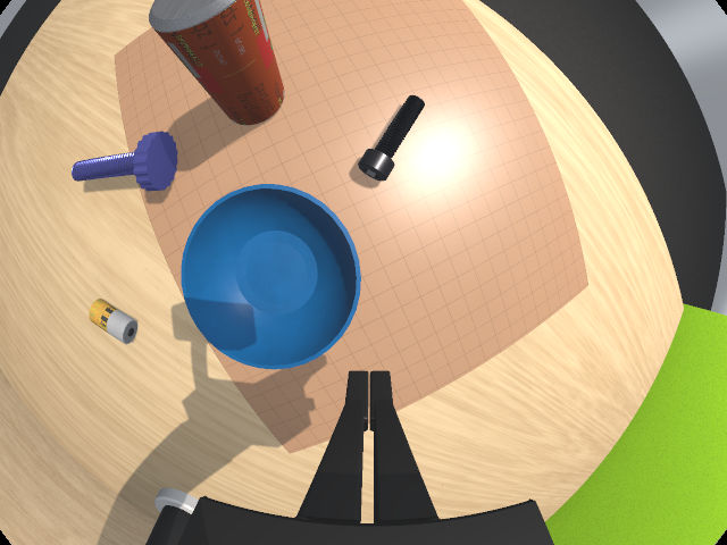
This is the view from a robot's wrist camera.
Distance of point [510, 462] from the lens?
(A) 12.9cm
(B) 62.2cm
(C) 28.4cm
C
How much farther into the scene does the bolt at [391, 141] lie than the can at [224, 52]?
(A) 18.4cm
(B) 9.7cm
B
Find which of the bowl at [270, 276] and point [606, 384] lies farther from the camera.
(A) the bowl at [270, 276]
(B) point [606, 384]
B
